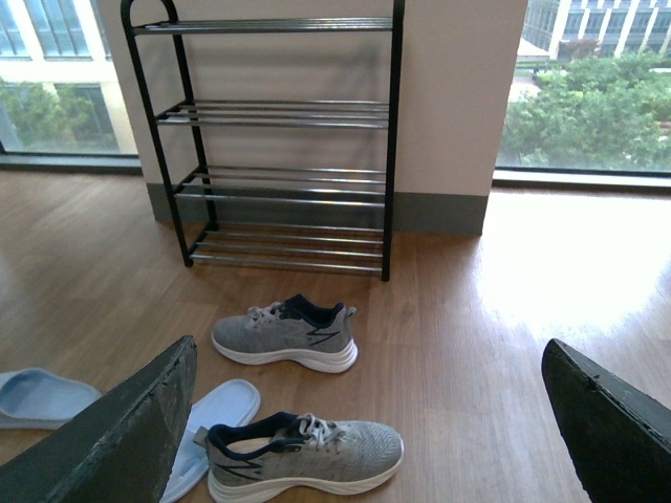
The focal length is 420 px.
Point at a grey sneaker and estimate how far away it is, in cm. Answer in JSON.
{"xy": [297, 330], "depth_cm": 73.8}
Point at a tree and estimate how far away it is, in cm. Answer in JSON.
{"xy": [598, 114], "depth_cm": 140.3}
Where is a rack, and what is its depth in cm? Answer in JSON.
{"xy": [208, 178], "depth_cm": 114.9}
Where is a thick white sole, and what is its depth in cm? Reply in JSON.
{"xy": [325, 362], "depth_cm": 73.3}
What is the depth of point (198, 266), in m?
1.038
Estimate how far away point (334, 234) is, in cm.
118.4
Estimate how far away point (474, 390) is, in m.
0.722
